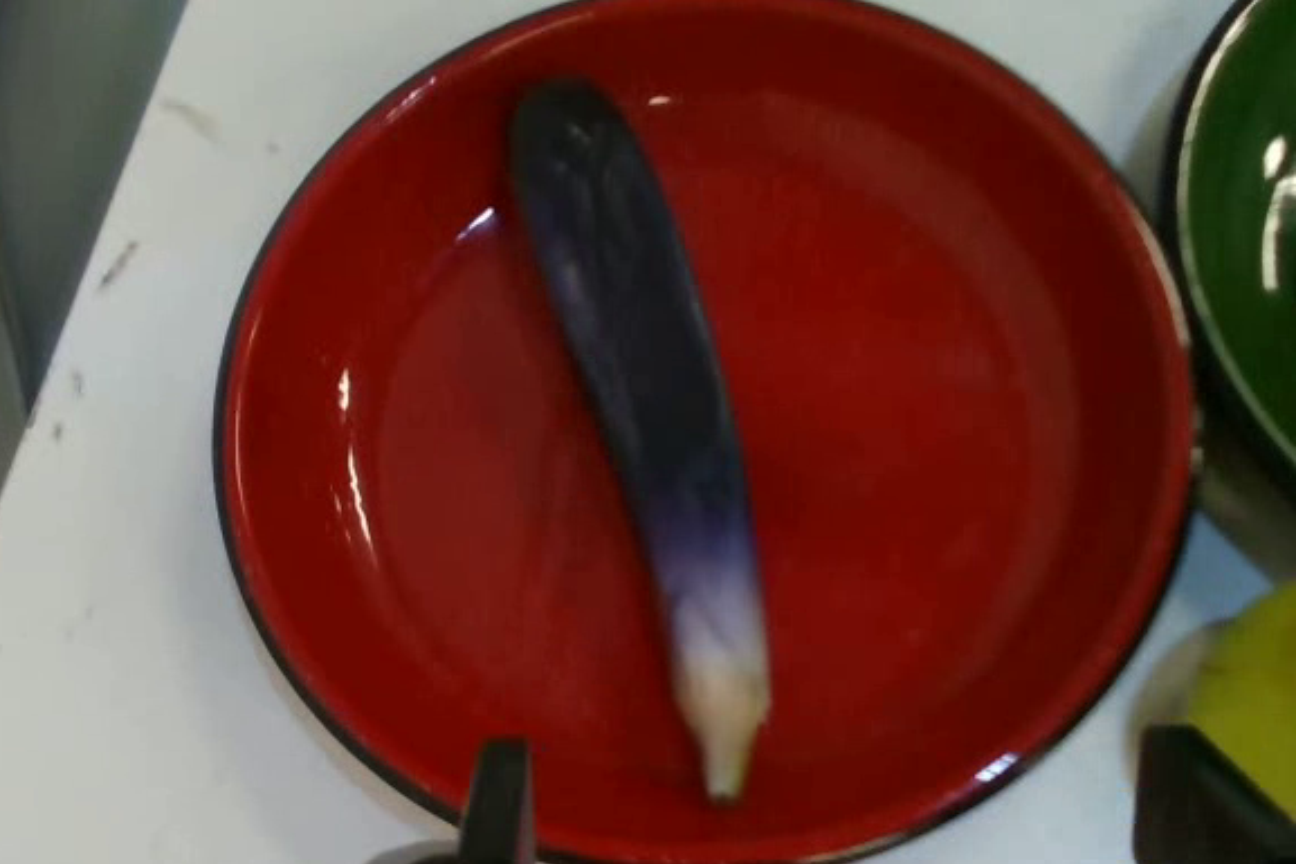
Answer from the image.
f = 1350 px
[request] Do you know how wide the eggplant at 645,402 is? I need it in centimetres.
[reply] About 3.2 cm.
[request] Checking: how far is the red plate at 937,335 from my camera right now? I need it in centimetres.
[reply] About 37.2 cm.
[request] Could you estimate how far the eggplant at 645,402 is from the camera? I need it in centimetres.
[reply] About 33.9 cm.
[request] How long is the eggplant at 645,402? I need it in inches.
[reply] About 7.1 in.
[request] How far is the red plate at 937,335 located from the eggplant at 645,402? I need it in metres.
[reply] About 0.090 m.
